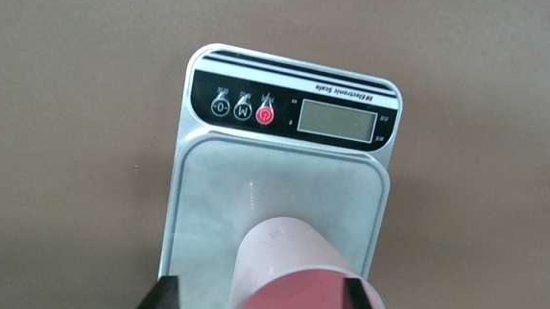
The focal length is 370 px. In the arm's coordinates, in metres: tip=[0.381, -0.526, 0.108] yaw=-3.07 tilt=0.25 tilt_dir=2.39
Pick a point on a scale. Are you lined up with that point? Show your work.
Scale: pixel (281, 197)
Where the gripper would land: (255, 266)
Offset right in the picture ≈ 0.024 m
Offset up in the picture ≈ 0.010 m
Picture right, in the arm's axes = (cos(yaw), sin(yaw)) = (cos(-3.07), sin(-3.07)) = (-0.997, -0.072)
Picture up, in the arm's axes = (-sin(yaw), cos(yaw)) = (0.072, -0.997)
Move = offset right × picture right + offset up × picture up = 0.024 × (-0.997, -0.072) + 0.010 × (0.072, -0.997) = (-0.023, -0.012) m
Goal = tip + move = (0.381, -0.526) + (-0.023, -0.012) = (0.358, -0.538) m
Length of the move = √((-0.023)² + (-0.012)²) = 0.026 m
Lined up (within 0.02 m)? 0.026 ≥ 0.02, so no
